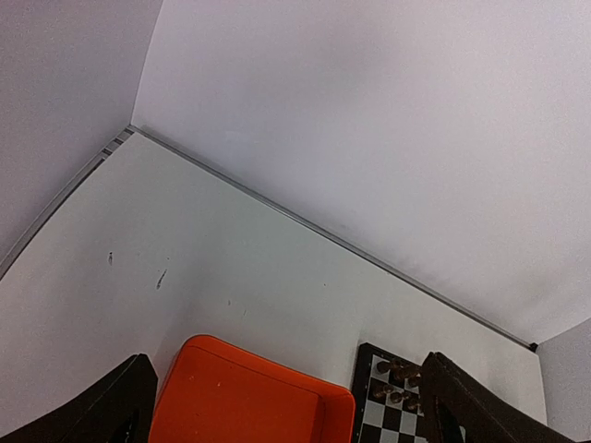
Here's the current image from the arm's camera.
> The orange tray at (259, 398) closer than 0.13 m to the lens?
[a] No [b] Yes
a
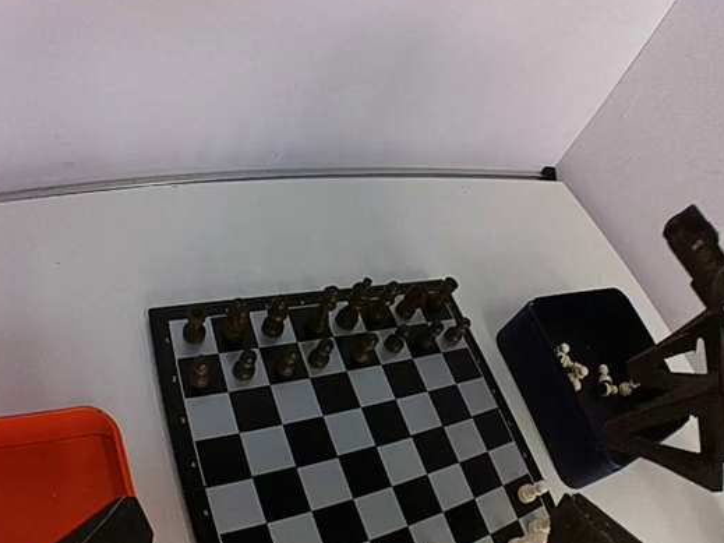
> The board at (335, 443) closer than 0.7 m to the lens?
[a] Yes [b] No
a
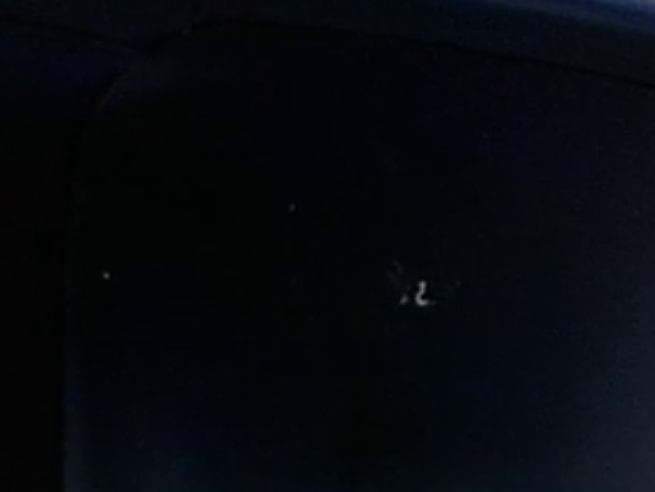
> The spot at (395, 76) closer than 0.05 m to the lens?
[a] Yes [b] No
b
